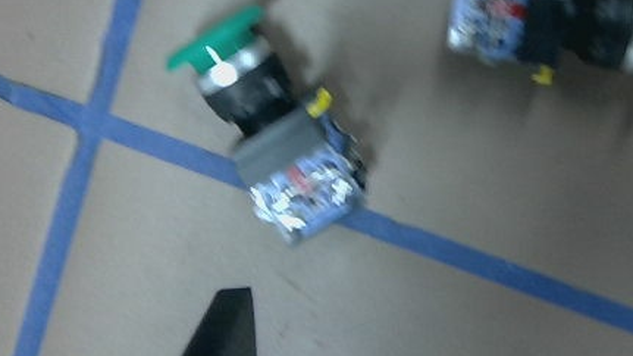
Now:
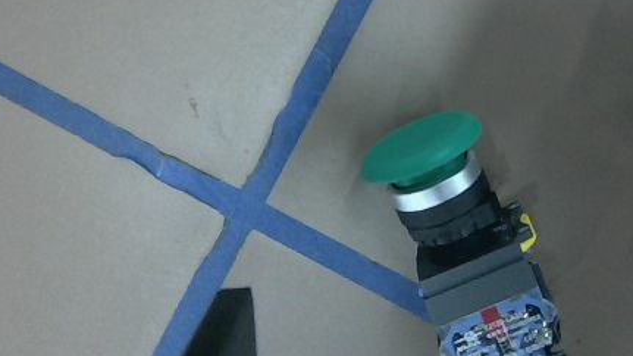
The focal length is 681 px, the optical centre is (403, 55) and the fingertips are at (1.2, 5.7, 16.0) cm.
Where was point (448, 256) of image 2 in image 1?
[253, 129]
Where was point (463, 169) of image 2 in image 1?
[248, 48]
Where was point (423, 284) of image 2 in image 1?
[235, 156]
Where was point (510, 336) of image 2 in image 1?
[315, 191]
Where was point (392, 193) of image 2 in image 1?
[196, 80]
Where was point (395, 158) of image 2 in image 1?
[189, 48]
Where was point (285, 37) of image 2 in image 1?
out of view
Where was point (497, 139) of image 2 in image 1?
[298, 33]
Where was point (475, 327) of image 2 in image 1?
[281, 186]
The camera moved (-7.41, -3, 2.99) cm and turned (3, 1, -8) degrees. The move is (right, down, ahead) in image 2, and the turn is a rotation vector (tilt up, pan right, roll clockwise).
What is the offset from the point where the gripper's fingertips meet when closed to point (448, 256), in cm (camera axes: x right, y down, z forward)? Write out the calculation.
In image 1: (253, 129)
Lens distortion: small
Without the rotation = (253, 129) rotated by (-3, -1, 8) degrees = (228, 143)
Parallax in x = 228 - 448 = -220 px
Pixels from centre = 228 - 403 = -175 px
Depth = (focal length * move right - pixels from centre * move ahead) / parallax = (681 * (-7.41) - (-175) * 2.99) / (-220) = (-5046.21 - (-523.25)) / (-220) = -4522.96 / (-220) = 20.6 cm
Right of the camera = (x - centre x) * depth / focal length = (448 - 403) * 20.6 / 681 = 1.4 cm
Down from the camera = (y - centre y) * depth / focal length = (256 - 55) * 20.6 / 681 = 6.1 cm
From the fingertips = (right, down, depth) - fingertips = (1.4, 6.1, 20.6) - (1.2, 5.7, 16.0) = (0.2, 0.4, 4.6) cm
Between the fingers? no
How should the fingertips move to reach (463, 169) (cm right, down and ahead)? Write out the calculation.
In image 1: (248, 48)
Lens distortion: small
Without the rotation = (248, 48) rotated by (-3, -1, 8) degrees = (235, 61)
Parallax in x = 235 - 463 = -228 px
Pixels from centre = 235 - 403 = -168 px
Depth = (focal length * move right - pixels from centre * move ahead) / parallax = (681 * (-7.41) - (-168) * 2.99) / (-228) = (-5046.21 - (-502.32)) / (-228) = -4543.89 / (-228) = 19.9 cm
Right of the camera = (x - centre x) * depth / focal length = (463 - 403) * 19.9 / 681 = 1.8 cm
Down from the camera = (y - centre y) * depth / focal length = (169 - 55) * 19.9 / 681 = 3.3 cm
From the fingertips = (right, down, depth) - fingertips = (1.8, 3.3, 19.9) - (1.2, 5.7, 16.0) = (0.6, -2.4, 3.9) cm
Between the fingers? no
